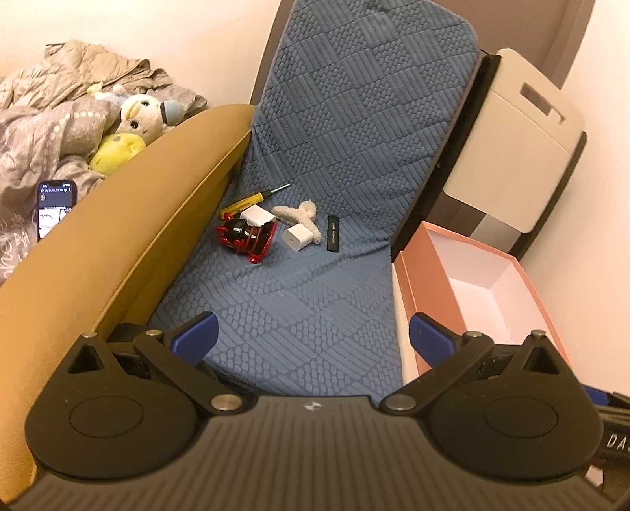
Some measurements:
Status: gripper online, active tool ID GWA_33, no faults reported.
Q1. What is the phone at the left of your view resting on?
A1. The rumpled grey bedding

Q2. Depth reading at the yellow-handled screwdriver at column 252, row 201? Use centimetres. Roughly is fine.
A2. about 60 centimeters

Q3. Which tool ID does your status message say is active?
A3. GWA_33

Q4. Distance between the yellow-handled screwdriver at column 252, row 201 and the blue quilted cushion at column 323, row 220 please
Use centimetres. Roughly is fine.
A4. about 16 centimeters

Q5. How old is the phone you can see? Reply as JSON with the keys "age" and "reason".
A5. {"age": null, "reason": "I can't tell the phone's age from a photo."}

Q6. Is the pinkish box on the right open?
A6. Yes, the pinkish box is open.

